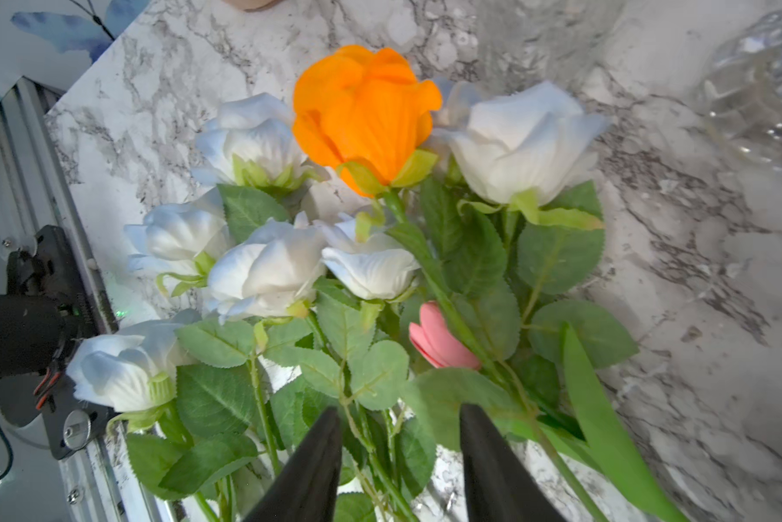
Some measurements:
After turning this image a quarter turn clockwise, is the green stem at <253, 368> below or above the pink tulip bud at <442, 349>? Answer: above
Someone directly behind the camera, looking where it looks, wants to face the green stem at <253, 368>. Should they turn right or left? Answer: left
